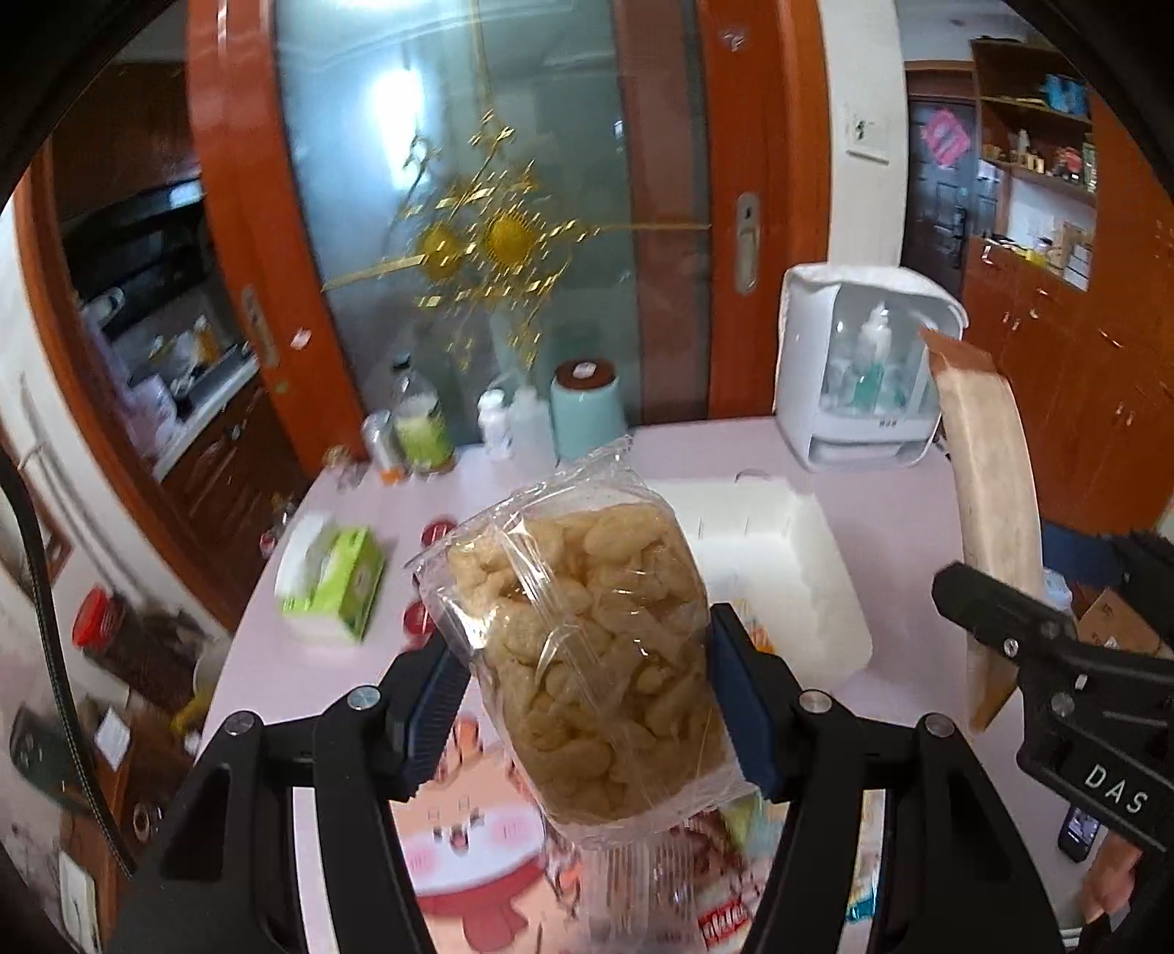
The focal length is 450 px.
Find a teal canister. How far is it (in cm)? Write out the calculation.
Pixel: (585, 389)
Edges: (552, 414), (621, 401)
Size in the image = sqrt((621 - 552)**2 + (414 - 401)**2) = 70 px
True size ~ 10.1 cm
Depth = focal length * true size / size in the image = 450 * 10.1 / 70 = 64.9 cm
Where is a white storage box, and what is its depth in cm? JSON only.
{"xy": [764, 548], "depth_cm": 52.3}
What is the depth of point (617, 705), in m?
0.094
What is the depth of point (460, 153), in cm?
46.9
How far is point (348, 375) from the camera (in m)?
0.661
